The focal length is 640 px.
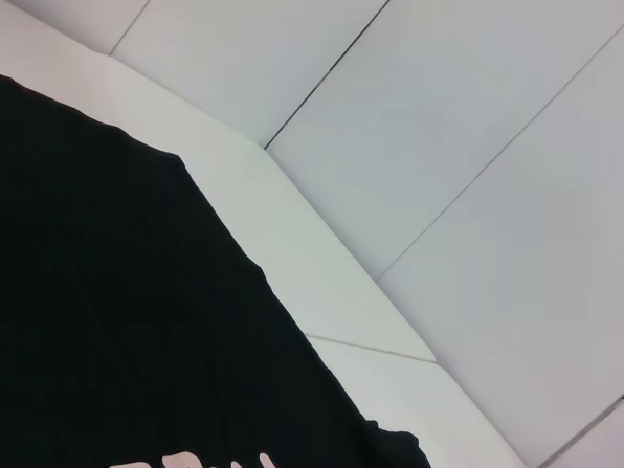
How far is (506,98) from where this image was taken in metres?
1.047

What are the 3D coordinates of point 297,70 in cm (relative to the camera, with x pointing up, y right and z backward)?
(30.7, -2.7, -120.5)

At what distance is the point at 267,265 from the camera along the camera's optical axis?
2.493ft

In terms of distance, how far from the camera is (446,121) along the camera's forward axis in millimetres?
1096

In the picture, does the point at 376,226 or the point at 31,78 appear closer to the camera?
the point at 31,78

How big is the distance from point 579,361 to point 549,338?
0.165ft

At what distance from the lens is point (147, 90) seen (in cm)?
98.0

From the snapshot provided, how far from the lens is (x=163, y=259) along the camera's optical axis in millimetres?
563

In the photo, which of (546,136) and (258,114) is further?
(258,114)

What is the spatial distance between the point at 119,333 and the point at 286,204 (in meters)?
0.641

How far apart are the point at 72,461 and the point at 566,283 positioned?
789 millimetres

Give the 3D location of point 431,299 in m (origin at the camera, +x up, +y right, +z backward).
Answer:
(-0.107, 0.195, -1.039)

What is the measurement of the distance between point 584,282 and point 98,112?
69.6 cm

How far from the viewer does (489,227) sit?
1.018 metres

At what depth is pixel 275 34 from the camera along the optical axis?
1.120m

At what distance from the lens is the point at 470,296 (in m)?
1.008

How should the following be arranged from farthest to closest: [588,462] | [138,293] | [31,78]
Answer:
[588,462], [31,78], [138,293]

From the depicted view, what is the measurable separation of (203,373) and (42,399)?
14.7 centimetres

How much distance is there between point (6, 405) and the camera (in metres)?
0.317

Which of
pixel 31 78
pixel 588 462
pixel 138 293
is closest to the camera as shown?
pixel 138 293

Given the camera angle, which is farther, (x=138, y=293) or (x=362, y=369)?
(x=362, y=369)

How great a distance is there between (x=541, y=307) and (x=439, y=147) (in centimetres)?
31.8

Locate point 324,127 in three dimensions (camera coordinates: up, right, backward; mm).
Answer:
(206, 23, -1233)
